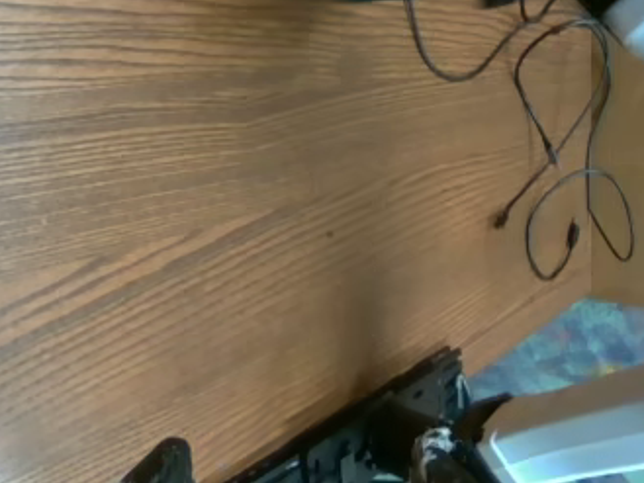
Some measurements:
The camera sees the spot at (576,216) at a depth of 93 centimeters.
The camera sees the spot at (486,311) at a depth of 77 centimeters.
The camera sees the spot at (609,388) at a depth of 40 centimeters.
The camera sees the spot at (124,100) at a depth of 41 centimeters.
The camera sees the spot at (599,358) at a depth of 103 centimeters.
